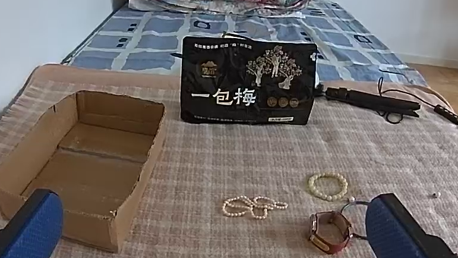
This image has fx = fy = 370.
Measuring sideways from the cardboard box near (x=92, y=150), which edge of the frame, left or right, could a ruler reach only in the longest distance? right
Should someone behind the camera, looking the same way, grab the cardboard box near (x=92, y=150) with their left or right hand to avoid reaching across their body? left
